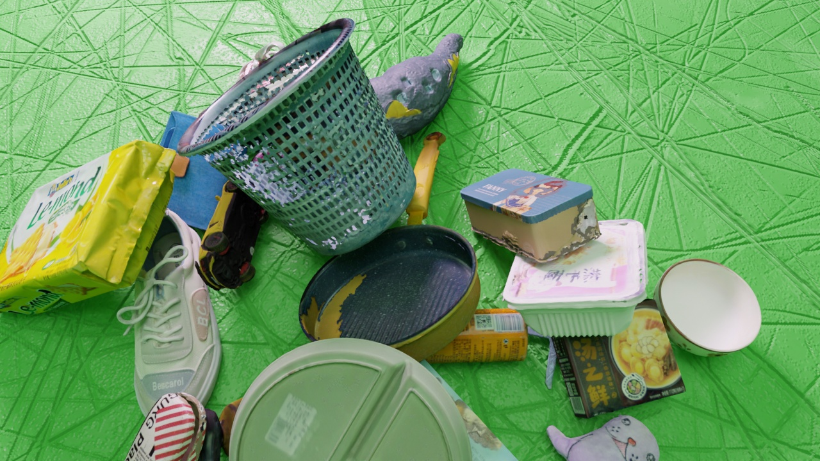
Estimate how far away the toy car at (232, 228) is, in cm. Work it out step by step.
Edge pixels: (237, 187), (214, 289)
Real span: about 12.2 cm
Span in the image = sqrt((237 - 214)^2 + (289 - 187)^2) = 105 px
Focal length: about 590 px
Distance from the camera = focal length * real span / span in the image = 590 * 12.2 / 105 = 68.6 cm
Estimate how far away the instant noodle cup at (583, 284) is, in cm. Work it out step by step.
Edge pixels: (506, 280), (647, 279)
Real span: about 15.1 cm
Span in the image = sqrt((647 - 506)^2 + (280 - 279)^2) = 141 px
Distance from the camera = focal length * real span / span in the image = 590 * 15.1 / 141 = 63.2 cm
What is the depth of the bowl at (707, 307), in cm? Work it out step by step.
Edge pixels: (658, 308), (760, 309)
Real span: about 11.8 cm
Span in the image = sqrt((760 - 658)^2 + (309 - 308)^2) = 102 px
Distance from the camera = focal length * real span / span in the image = 590 * 11.8 / 102 = 68.3 cm
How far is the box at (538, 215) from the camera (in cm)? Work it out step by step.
Edge pixels: (461, 196), (599, 228)
Real span: about 16.6 cm
Span in the image = sqrt((599 - 461)^2 + (228 - 196)^2) = 142 px
Distance from the camera = focal length * real span / span in the image = 590 * 16.6 / 142 = 69.0 cm
